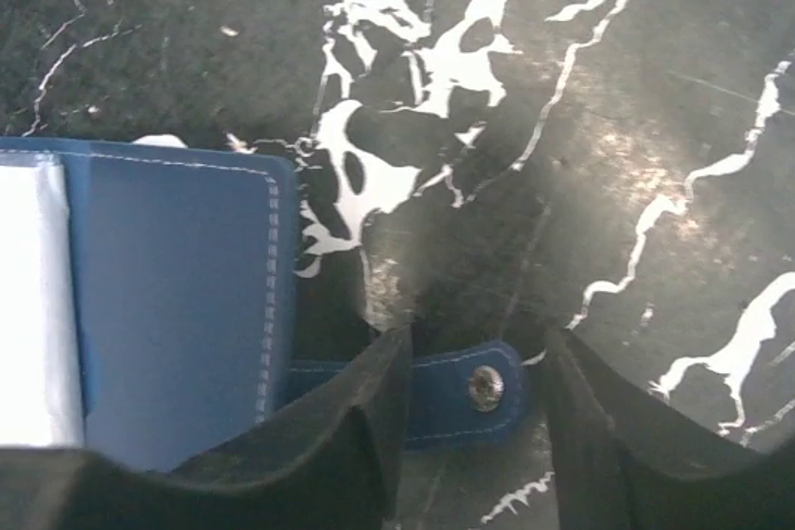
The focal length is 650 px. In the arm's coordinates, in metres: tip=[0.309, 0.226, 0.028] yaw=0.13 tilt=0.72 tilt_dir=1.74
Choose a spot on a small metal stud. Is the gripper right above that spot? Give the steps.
Small metal stud: pixel (486, 385)
Going straight down, the gripper lands at: (455, 321)
Error right in the image: about 0.007 m
Error up in the image: about -0.016 m
Image right, in the arm's axes = (cos(yaw), sin(yaw)) = (cos(0.13), sin(0.13)) = (0.992, 0.130)
Image up, in the arm's axes = (-sin(yaw), cos(yaw)) = (-0.130, 0.992)
Move = error right * image right + error up * image up = 0.007 * (0.992, 0.130) + (-0.016) * (-0.130, 0.992) = (0.009, -0.015) m
Target = tip + move = (0.309, 0.226) + (0.009, -0.015) = (0.318, 0.211) m
Length of the move = sqrt(0.009^2 + (-0.015)^2) = 0.017 m
Lined up (within 0.02 m)? 0.017 < 0.02, so yes
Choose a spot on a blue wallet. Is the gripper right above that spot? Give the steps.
Blue wallet: pixel (184, 221)
Going straight down, the gripper lands at: (455, 321)
Error right in the image: about -0.060 m
Error up in the image: about 0.027 m
Image right, in the arm's axes = (cos(yaw), sin(yaw)) = (cos(0.13), sin(0.13)) = (0.992, 0.130)
Image up, in the arm's axes = (-sin(yaw), cos(yaw)) = (-0.130, 0.992)
Move = error right * image right + error up * image up = -0.060 * (0.992, 0.130) + 0.027 * (-0.130, 0.992) = (-0.063, 0.019) m
Target = tip + move = (0.309, 0.226) + (-0.063, 0.019) = (0.246, 0.245) m
Length of the move = sqrt((-0.063)^2 + 0.019^2) = 0.066 m
Lined up (within 0.02 m)? 0.066 >= 0.02, so no
